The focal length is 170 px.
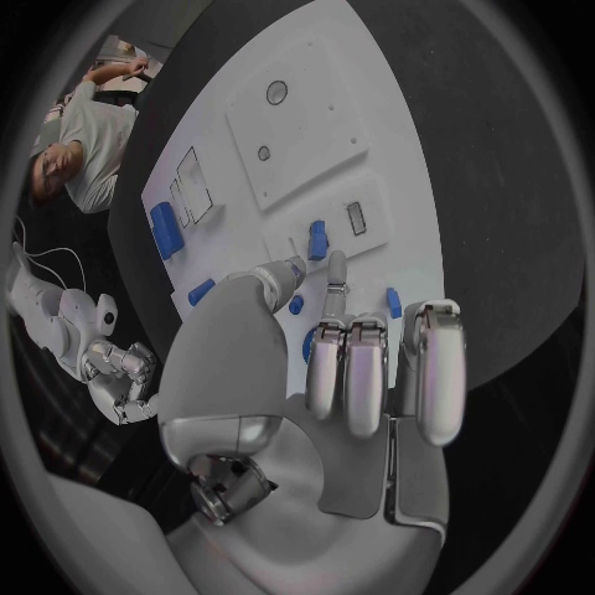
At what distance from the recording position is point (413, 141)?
4.11 inches

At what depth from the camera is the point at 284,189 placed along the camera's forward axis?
5.66 inches

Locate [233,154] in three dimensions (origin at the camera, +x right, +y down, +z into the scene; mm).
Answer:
(-73, -125, 150)

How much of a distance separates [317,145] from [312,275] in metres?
0.10

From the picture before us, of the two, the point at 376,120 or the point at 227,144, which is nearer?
the point at 376,120

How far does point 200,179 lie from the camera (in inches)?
6.08

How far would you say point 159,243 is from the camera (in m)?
0.18

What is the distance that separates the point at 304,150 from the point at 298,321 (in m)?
0.14

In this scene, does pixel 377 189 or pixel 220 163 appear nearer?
pixel 377 189

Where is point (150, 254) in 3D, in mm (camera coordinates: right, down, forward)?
(-300, -68, 252)

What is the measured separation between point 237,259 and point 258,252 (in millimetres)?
31

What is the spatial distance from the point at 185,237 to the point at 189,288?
0.06 meters

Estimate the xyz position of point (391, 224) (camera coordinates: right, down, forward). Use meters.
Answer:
(0.082, -0.053, 0.136)

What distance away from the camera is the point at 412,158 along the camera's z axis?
11.0 centimetres

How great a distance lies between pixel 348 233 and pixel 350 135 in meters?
0.07

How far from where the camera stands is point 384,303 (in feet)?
0.53

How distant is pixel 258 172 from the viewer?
144mm

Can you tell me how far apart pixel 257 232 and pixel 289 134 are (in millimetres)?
86

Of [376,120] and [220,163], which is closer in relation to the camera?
[376,120]

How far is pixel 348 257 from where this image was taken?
150mm

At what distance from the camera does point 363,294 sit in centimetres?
16.4
